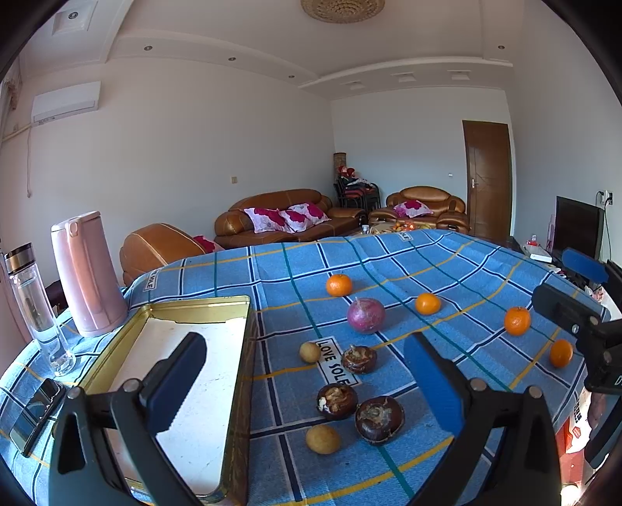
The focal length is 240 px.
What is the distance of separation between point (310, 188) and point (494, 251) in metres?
3.88

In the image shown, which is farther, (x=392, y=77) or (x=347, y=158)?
(x=347, y=158)

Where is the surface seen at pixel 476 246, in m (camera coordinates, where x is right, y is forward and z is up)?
(0.420, 0.466, 0.048)

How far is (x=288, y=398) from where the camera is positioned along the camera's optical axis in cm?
22.1

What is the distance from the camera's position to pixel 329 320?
0.36 meters

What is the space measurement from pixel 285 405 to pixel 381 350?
5.49 inches

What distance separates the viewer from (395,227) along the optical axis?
2.10 m

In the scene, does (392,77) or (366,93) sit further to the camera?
(366,93)

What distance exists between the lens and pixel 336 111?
13.675 ft

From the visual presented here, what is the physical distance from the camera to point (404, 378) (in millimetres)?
226

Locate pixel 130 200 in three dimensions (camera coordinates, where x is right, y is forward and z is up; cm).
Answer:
(-177.3, 187.8, 67.1)

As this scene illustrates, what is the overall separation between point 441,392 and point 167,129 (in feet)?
9.66

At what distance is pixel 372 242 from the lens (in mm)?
556

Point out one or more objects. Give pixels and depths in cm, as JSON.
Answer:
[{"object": "blue checked tablecloth", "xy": [389, 257], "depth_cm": 52.4}, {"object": "gold tin", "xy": [237, 409], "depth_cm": 16.5}]

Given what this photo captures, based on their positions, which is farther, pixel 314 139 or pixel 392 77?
pixel 314 139

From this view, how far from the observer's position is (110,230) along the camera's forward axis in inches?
69.43

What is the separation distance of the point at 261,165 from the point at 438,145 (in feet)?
10.06

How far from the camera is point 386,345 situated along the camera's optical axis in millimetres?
286
